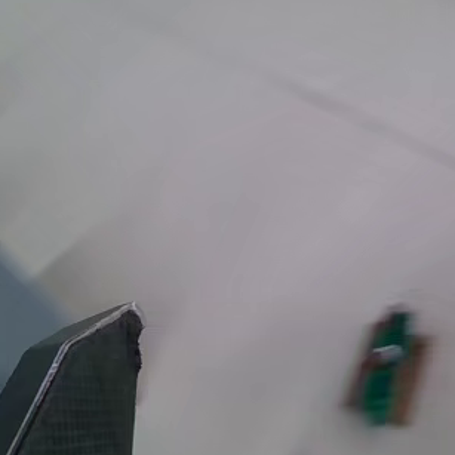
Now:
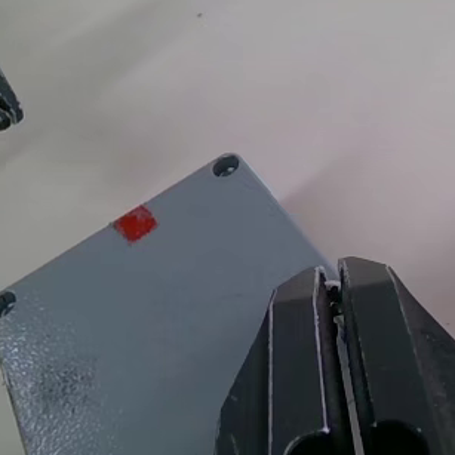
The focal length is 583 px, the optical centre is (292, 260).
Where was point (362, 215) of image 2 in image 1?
[116, 238]
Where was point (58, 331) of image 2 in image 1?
out of view
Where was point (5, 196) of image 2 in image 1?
out of view
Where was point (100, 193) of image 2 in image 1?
out of view
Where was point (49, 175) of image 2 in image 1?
out of view
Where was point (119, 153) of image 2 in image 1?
out of view
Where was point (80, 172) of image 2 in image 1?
out of view
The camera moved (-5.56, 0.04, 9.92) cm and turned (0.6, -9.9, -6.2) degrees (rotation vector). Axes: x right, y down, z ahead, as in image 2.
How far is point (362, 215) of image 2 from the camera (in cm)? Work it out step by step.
Match in image 1: (116, 238)
Lens distortion: small
Corrected for the turn = (116, 238) rotated by (-0.6, 9.9, 6.2) degrees = (224, 232)
Disparity in x = 224 − 362 = -138 px
Pixels from centre = 224 − 292 = -68 px
Depth = (focal length × move right − pixels from centre × move ahead) ÷ disparity = (583 × (-5.56) − (-68) × 9.92) ÷ (-138) = (-3241.48 − (-674.56)) ÷ (-138) = -2566.92 ÷ (-138) = 18.6 cm
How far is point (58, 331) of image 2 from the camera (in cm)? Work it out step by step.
Match in image 1: out of view, so can't triangulate
Estimated depth ≈ 12.0 cm
